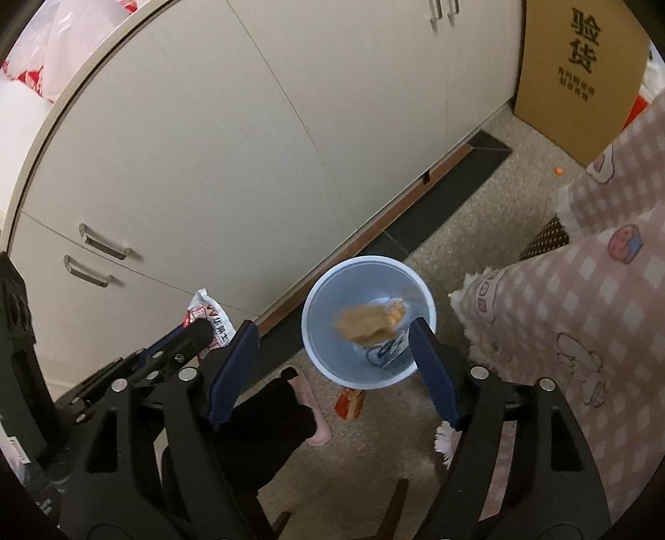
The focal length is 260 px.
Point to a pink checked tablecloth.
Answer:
(582, 316)

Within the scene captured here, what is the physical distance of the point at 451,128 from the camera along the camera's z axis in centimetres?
63.6

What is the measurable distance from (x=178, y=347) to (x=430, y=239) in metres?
0.71

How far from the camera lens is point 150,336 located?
18.70 inches

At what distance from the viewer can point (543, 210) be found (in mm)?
618

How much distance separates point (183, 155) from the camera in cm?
28.6

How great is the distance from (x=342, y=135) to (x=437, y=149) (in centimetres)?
38.3

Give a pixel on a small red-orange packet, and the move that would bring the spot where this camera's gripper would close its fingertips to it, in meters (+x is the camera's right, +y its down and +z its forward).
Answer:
[350, 404], offset (0.041, 0.343, 0.447)

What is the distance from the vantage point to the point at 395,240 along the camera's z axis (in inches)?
29.72

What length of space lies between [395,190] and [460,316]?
0.43m

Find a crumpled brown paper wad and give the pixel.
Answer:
[364, 324]

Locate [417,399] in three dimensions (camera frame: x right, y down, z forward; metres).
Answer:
(0.219, 0.380, 0.575)

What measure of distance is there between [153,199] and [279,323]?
0.57m

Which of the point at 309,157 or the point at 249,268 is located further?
the point at 249,268

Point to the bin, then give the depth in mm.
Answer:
(324, 353), 486 mm

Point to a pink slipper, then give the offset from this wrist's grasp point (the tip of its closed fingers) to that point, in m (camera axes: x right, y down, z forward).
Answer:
(310, 399), offset (-0.069, 0.374, 0.520)

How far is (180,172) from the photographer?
0.30m

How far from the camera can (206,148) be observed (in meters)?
0.30

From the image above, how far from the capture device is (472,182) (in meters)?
0.73

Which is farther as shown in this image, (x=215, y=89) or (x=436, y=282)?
(x=436, y=282)

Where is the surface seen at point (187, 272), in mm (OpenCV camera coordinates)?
(-283, 32, 436)

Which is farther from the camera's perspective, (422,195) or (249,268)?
(422,195)
